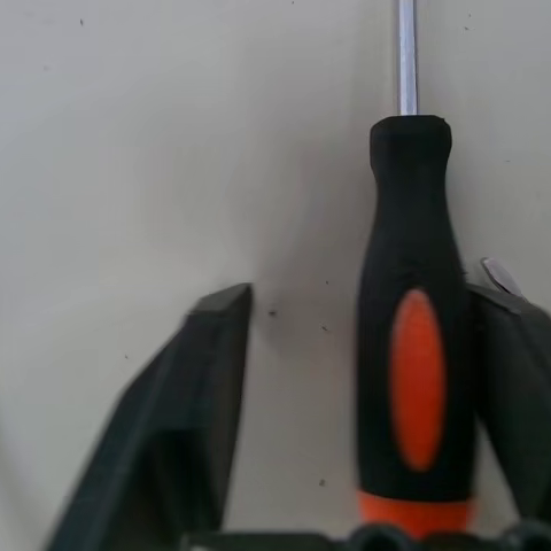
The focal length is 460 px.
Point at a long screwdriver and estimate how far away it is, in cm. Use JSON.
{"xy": [414, 373], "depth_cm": 8.2}
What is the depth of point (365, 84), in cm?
10.5
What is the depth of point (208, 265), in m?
0.103
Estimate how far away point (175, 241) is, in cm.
10.4
